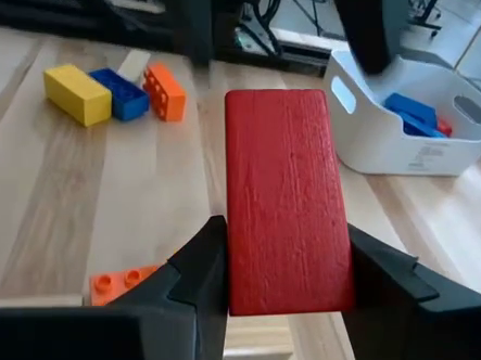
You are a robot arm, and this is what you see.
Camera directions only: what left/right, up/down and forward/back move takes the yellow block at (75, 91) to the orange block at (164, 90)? Right 71mm / up 10mm / forward 38mm.
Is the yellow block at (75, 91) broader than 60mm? No.
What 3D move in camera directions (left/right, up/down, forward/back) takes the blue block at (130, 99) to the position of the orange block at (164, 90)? Right 32mm / up 10mm / forward 6mm.
